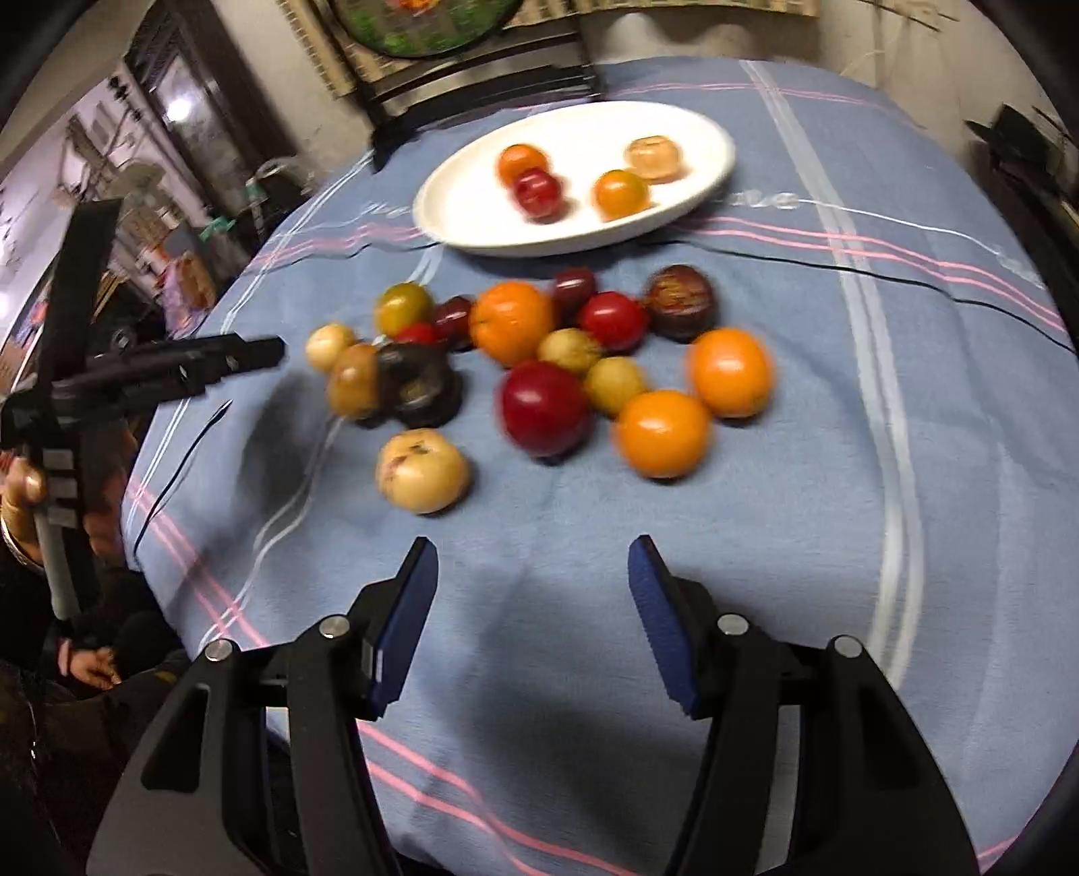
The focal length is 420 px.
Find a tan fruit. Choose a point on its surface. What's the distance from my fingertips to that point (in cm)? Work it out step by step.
Where the fingertips would meet: pixel (537, 554), depth ≈ 12.9 cm
Tan fruit: pixel (421, 472), depth ≈ 16.6 cm
Forward = object depth - fingertip depth = 16.6 - 12.9 = 3.7 cm
Right of the fingertips ≈ -4.7 cm
Down from the fingertips ≈ -2.3 cm
Straight-line distance = √(forward² + right² + down²) = √(3.7² + (-4.7)² + (-2.3)²) = 6.4 cm
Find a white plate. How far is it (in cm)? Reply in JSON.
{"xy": [462, 205], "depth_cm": 31.3}
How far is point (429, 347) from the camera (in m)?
0.205
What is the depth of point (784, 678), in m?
0.060
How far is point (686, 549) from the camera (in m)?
0.147
